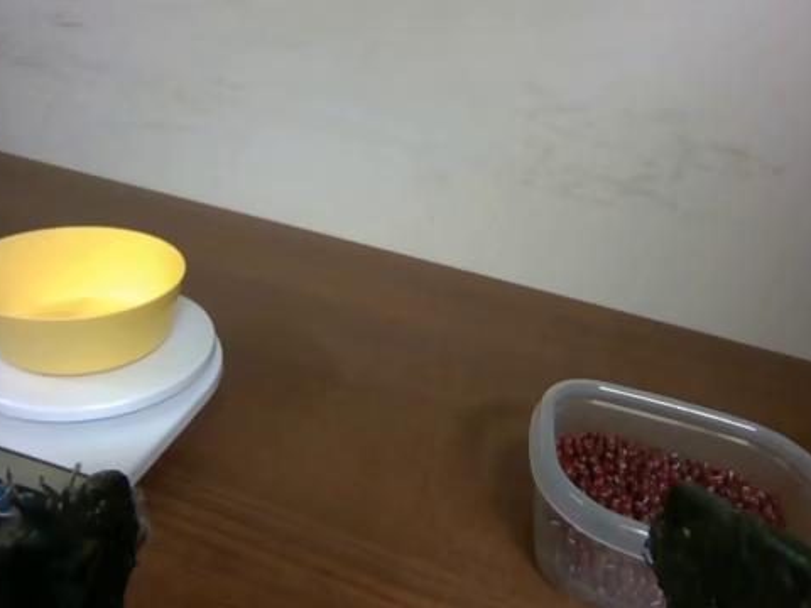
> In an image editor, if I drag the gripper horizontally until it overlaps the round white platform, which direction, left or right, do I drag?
Left
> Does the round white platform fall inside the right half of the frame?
No
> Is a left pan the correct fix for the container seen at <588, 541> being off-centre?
No
